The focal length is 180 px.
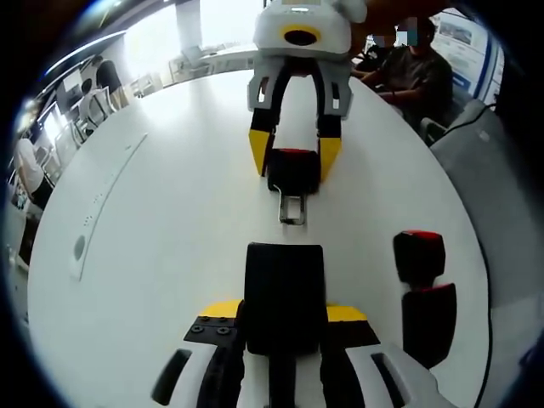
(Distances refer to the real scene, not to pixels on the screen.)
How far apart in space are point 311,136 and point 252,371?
27.4 cm

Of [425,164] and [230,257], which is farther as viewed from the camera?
[425,164]

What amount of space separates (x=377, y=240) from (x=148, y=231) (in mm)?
232

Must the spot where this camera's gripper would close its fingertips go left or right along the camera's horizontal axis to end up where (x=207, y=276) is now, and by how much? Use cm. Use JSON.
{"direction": "left", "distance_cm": 6.4}

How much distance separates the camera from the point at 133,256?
0.14 metres

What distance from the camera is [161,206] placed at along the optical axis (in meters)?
0.17

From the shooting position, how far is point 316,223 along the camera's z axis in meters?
0.16

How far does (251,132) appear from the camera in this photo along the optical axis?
0.519ft

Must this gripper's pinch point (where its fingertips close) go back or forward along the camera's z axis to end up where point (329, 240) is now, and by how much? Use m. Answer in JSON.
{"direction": "forward", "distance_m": 0.037}

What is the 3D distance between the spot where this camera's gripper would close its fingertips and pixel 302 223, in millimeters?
70

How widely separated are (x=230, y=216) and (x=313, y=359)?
0.14 metres

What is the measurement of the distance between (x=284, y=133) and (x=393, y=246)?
20.2cm

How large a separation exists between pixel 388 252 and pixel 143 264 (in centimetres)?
23.6

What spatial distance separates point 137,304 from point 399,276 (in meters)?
0.24

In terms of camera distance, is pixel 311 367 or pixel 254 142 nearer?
pixel 311 367

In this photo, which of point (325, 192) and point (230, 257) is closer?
point (230, 257)

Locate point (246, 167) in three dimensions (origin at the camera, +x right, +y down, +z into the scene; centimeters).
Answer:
(-4.0, -5.7, 19.7)

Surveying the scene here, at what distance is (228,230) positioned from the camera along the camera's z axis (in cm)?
15.6

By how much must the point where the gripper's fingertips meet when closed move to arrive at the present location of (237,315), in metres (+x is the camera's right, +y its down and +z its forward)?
(-0.027, -0.007, -0.032)

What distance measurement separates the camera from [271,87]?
0.447ft

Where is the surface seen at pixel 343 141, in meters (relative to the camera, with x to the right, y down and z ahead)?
(0.089, -0.109, 0.231)

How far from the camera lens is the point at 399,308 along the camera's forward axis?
0.385 feet

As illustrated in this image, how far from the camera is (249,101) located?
14.6cm

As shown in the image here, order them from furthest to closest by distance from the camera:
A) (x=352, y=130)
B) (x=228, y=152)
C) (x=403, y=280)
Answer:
(x=352, y=130), (x=228, y=152), (x=403, y=280)

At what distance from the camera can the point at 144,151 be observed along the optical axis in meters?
0.23

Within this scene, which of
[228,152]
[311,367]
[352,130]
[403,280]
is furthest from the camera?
[352,130]

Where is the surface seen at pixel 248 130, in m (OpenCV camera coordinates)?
(-0.048, -0.129, 0.241)
